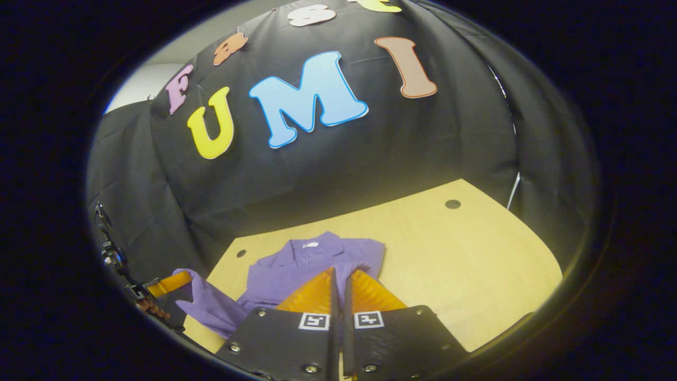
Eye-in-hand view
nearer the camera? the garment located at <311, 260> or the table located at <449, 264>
The table.
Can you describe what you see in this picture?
My gripper is over a light wooden table with a purple collared shirt on it, in front of a black cloth backdrop with colourful letters, and another gripper is at the left.
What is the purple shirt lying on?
The light wooden table
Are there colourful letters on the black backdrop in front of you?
Yes, there are.
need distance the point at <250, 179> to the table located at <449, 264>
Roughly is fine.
671 millimetres.
